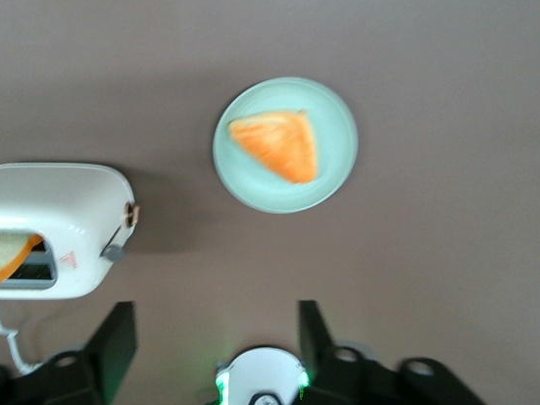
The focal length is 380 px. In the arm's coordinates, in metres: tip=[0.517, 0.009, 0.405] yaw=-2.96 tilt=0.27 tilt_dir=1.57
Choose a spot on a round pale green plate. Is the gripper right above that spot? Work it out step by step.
Round pale green plate: pixel (260, 188)
Going straight down, the gripper lands at: (250, 104)
Offset right in the picture ≈ 0.013 m
Offset up in the picture ≈ -0.130 m
Picture right, in the arm's axes = (cos(yaw), sin(yaw)) = (cos(-2.96), sin(-2.96)) = (-0.984, -0.181)
Picture up, in the arm's axes = (-sin(yaw), cos(yaw)) = (0.181, -0.984)
Move = offset right × picture right + offset up × picture up = 0.013 × (-0.984, -0.181) + (-0.130) × (0.181, -0.984) = (-0.036, 0.126) m
Goal = tip + move = (0.517, 0.009) + (-0.036, 0.126) = (0.481, 0.135) m
Distance to move = √((-0.036)² + 0.126²) = 0.131 m
Lined up (within 0.02 m)? 0.131 ≥ 0.02, so no
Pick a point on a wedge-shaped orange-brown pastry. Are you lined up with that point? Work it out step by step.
Wedge-shaped orange-brown pastry: pixel (276, 137)
Going straight down, the gripper lands at: (250, 104)
Offset right in the picture ≈ 0.036 m
Offset up in the picture ≈ -0.039 m
Picture right, in the arm's axes = (cos(yaw), sin(yaw)) = (cos(-2.96), sin(-2.96)) = (-0.984, -0.181)
Picture up, in the arm's axes = (-sin(yaw), cos(yaw)) = (0.181, -0.984)
Move = offset right × picture right + offset up × picture up = 0.036 × (-0.984, -0.181) + (-0.039) × (0.181, -0.984) = (-0.042, 0.032) m
Goal = tip + move = (0.517, 0.009) + (-0.042, 0.032) = (0.475, 0.041) m
Distance to move = √((-0.042)² + 0.032²) = 0.053 m
Lined up (within 0.02 m)? 0.053 ≥ 0.02, so no
